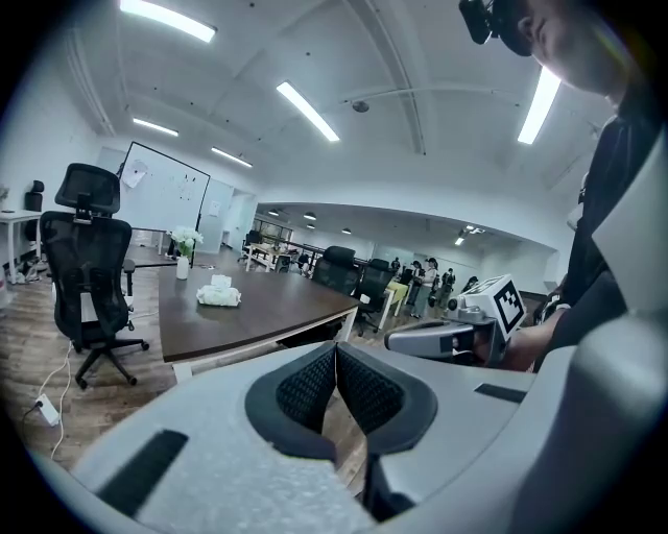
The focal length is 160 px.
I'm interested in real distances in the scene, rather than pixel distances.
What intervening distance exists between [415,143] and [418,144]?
0.046 meters

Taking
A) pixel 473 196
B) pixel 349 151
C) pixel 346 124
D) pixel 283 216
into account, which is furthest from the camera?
pixel 283 216

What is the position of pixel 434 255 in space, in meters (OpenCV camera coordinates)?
(2.965, -0.269, 4.159)

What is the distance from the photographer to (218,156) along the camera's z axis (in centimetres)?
373.7

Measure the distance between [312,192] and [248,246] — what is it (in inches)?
98.03

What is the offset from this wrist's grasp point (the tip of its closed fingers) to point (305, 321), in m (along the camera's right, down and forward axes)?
(-0.139, 0.213, 0.586)

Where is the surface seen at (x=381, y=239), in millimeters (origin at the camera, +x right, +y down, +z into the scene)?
(1403, -730, 4478)

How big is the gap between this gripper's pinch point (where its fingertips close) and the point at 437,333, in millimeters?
120

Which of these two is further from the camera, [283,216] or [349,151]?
[283,216]

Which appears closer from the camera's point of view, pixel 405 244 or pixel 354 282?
pixel 354 282

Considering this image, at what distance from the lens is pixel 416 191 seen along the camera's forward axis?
261.6 centimetres

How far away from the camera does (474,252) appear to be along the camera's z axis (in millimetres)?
3692

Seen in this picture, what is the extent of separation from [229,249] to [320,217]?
3682mm

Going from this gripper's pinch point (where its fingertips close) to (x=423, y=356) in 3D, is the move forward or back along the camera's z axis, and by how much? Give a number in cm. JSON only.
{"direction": "forward", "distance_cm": 4.3}

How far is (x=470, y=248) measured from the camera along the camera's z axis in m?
3.757

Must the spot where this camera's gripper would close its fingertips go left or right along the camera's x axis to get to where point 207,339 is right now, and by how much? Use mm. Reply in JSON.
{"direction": "left", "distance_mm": 389}

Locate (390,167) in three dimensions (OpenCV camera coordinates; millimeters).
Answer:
(1179, -2001, 2846)

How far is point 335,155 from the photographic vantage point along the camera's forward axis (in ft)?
11.478

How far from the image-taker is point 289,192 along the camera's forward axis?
4.358 metres

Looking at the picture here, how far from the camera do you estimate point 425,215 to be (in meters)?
2.606

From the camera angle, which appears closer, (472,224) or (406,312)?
(472,224)

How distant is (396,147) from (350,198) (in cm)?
150.3

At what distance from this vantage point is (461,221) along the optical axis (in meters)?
2.242

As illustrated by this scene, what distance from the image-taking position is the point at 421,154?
253.1 centimetres

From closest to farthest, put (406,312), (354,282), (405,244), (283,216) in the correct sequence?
(354,282) < (406,312) < (405,244) < (283,216)

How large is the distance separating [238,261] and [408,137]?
17.979 feet

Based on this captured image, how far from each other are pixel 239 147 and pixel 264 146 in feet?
2.590
